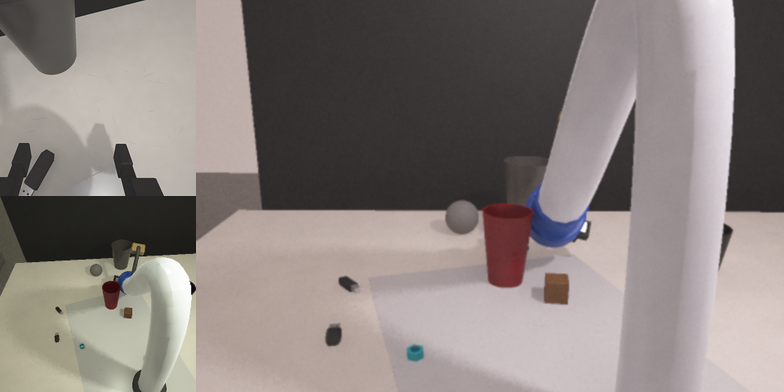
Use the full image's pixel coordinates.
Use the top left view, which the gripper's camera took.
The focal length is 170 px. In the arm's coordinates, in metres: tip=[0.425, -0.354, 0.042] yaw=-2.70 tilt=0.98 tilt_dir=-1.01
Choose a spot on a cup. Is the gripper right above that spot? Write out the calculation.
Cup: pixel (38, 30)
Going straight down, the gripper lands at: (78, 154)
Error right in the picture: about -0.024 m
Error up in the picture: about 0.094 m
Picture right, in the arm's axes = (cos(yaw), sin(yaw)) = (cos(-2.70), sin(-2.70)) = (-0.904, -0.427)
Picture up, in the arm's axes = (-sin(yaw), cos(yaw)) = (0.427, -0.904)
Move = error right * picture right + error up * picture up = -0.024 * (-0.904, -0.427) + 0.094 * (0.427, -0.904) = (0.062, -0.075) m
Target = tip + move = (0.425, -0.354) + (0.062, -0.075) = (0.487, -0.429) m
Distance to move = sqrt(0.062^2 + (-0.075)^2) = 0.097 m
Lined up (within 0.02 m)? 0.097 >= 0.02, so no
